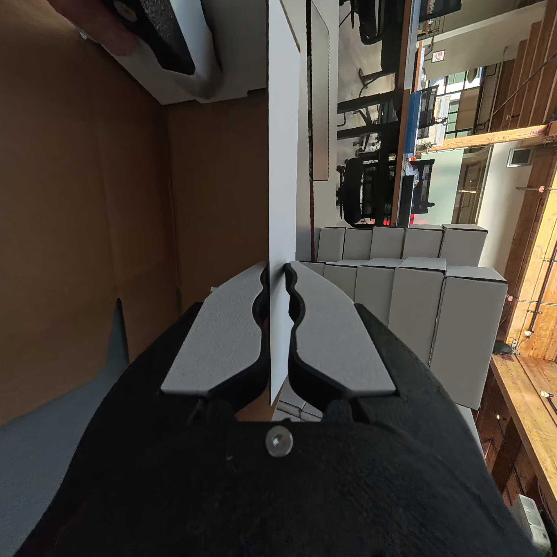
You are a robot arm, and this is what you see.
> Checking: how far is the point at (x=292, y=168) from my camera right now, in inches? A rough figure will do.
5 inches from the camera.
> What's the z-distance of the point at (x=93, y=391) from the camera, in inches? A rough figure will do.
I'd say 6 inches.
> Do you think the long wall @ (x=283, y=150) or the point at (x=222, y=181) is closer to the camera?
The long wall @ (x=283, y=150), by the look of it.
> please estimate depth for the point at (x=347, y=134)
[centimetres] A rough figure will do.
Roughly 176 centimetres.
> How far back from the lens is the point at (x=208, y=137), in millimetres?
Somewhere near 160 millimetres.
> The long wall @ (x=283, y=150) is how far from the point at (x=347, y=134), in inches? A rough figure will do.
I'd say 79 inches.
